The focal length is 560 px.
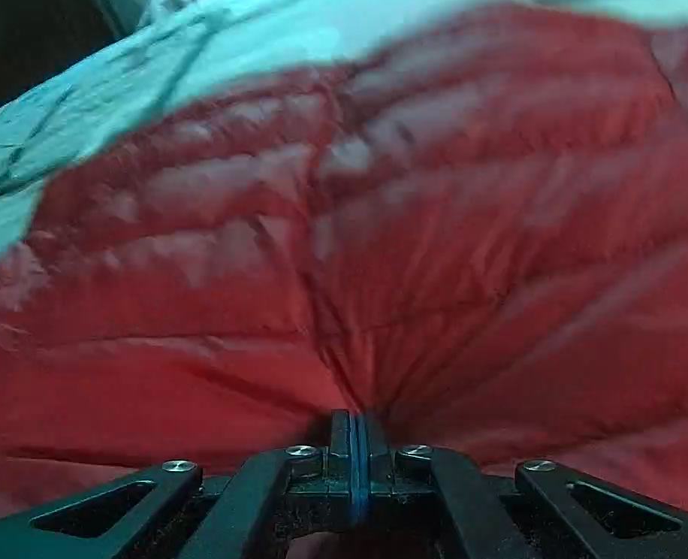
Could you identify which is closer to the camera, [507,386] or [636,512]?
[636,512]

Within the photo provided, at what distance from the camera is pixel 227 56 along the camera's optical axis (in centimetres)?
48.0

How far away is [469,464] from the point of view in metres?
0.091

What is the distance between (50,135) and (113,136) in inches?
5.57

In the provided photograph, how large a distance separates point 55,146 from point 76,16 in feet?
6.062

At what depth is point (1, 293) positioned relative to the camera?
0.858 feet

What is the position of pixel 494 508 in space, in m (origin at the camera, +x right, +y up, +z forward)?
(0.021, -0.032, 0.073)

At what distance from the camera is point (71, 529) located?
71 millimetres

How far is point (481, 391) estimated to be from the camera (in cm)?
15.7

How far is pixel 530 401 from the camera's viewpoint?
0.148 meters

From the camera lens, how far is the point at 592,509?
7.6 centimetres

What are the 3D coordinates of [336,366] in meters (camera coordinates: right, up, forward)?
(-0.002, -0.028, 0.180)

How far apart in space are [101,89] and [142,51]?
0.240 feet

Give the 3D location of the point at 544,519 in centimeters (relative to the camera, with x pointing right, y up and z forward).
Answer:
(3.0, -3.5, 7.4)

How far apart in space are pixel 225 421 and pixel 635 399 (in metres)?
0.125

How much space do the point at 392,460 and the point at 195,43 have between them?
0.545 metres

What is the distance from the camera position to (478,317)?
0.169m

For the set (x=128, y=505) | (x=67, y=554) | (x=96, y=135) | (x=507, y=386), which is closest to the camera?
(x=67, y=554)

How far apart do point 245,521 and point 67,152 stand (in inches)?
19.81

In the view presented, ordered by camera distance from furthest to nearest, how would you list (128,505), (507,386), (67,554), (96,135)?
(96,135) > (507,386) > (128,505) > (67,554)

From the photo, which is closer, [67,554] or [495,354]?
[67,554]

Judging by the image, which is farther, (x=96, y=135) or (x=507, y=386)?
(x=96, y=135)

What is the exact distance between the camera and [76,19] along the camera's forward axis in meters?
1.909
